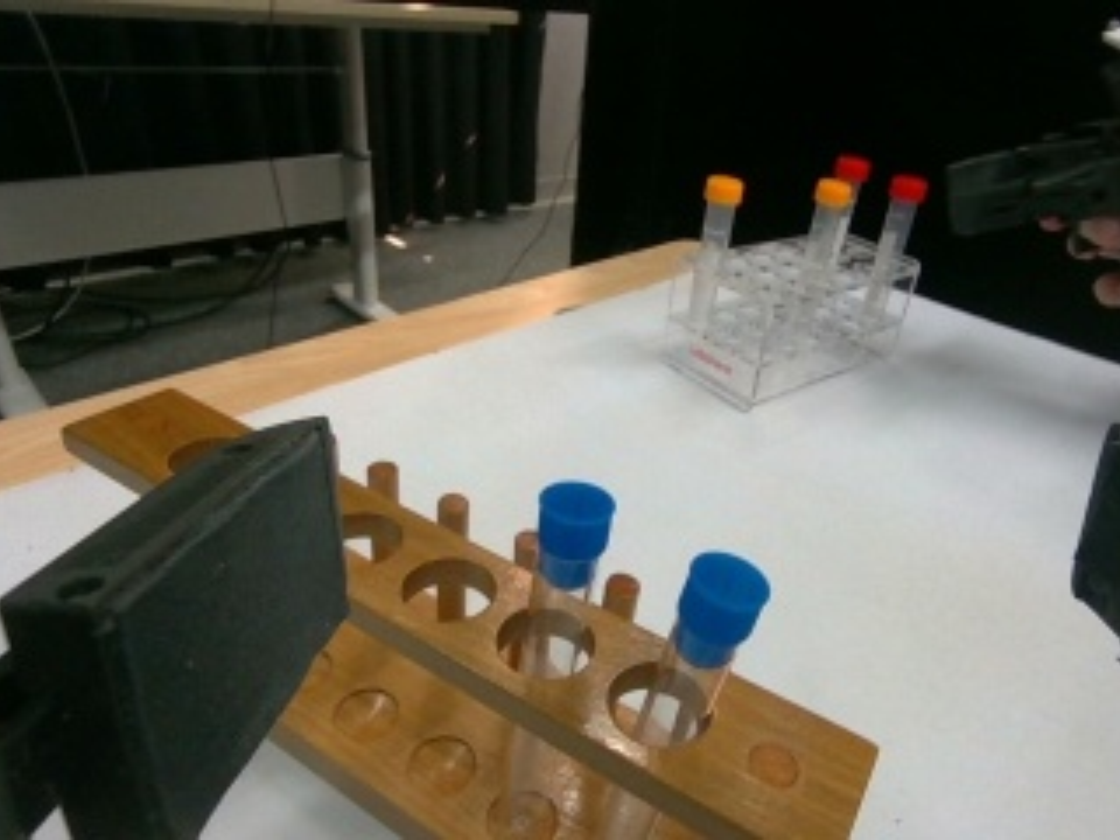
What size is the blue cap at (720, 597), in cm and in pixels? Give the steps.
True size ≈ 2.3 cm
Opposite edges: (689, 660), (741, 557)
Size in the image = √((741 - 689)² + (660 - 557)²) = 115 px
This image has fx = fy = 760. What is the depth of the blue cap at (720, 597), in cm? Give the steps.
Depth = focal length × true size / size in the image = 760 × 2.3 / 115 = 15.2 cm
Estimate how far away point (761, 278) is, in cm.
46.5
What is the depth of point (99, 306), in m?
1.801
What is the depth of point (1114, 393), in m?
0.542
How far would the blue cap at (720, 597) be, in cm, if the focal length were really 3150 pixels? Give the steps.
Depth = focal length × true size / size in the image = 3150 × 2.3 / 115 = 63.0 cm
